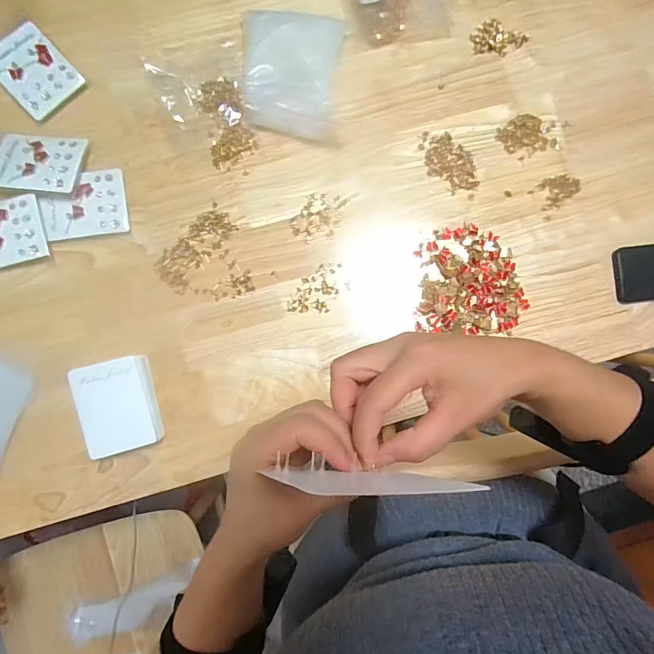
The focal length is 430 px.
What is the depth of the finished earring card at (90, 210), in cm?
53.7
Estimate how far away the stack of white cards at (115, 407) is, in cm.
51.6
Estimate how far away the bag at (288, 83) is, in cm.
54.3
